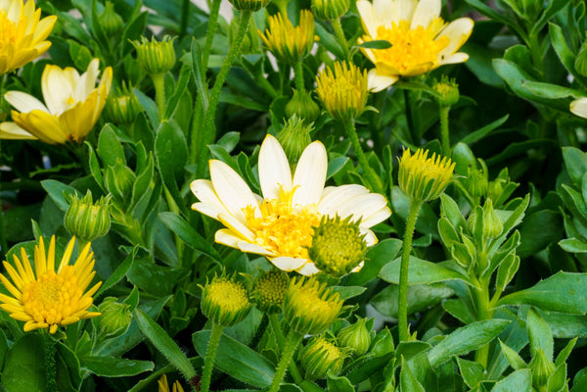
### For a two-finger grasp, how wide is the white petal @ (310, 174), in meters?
About 0.009 m

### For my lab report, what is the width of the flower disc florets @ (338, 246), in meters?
About 0.016 m

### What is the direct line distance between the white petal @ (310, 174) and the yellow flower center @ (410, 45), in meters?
About 0.109 m

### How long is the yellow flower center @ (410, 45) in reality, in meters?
About 0.030 m

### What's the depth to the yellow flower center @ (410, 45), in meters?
About 0.467 m

